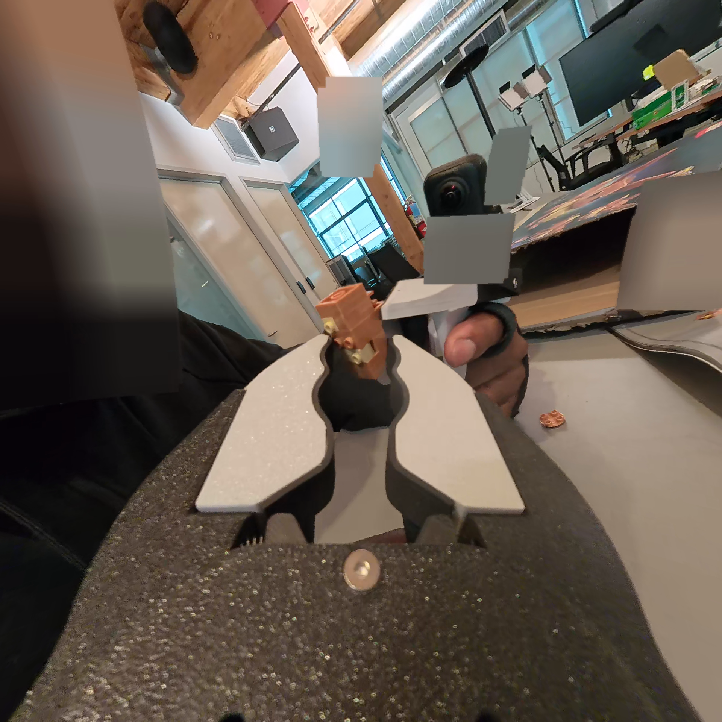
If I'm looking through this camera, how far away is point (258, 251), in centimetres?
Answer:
316.7 cm
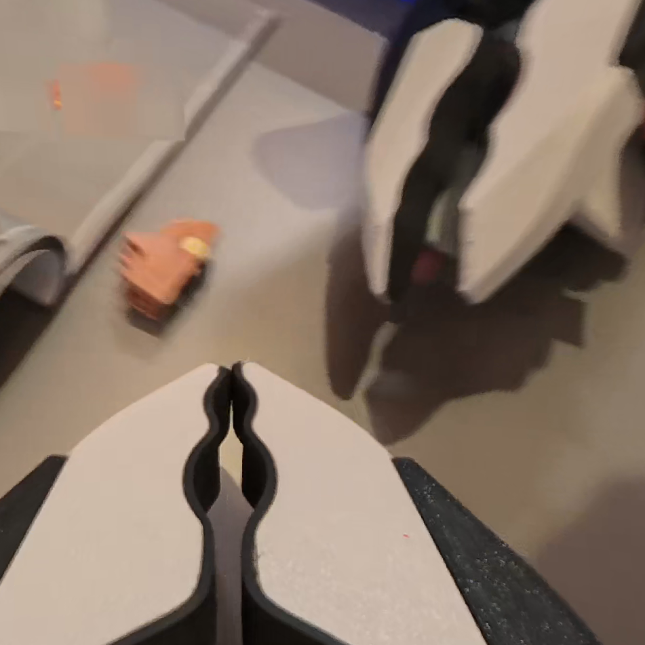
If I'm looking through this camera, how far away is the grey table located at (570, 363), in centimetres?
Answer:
23.1 cm
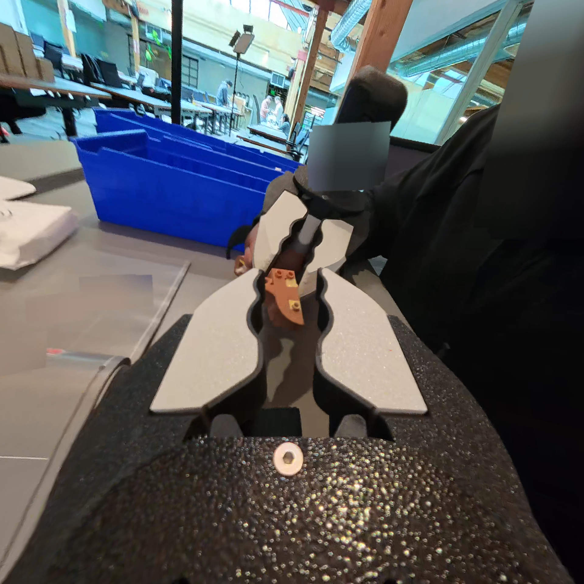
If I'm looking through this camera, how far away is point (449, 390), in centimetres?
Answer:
6.7 cm
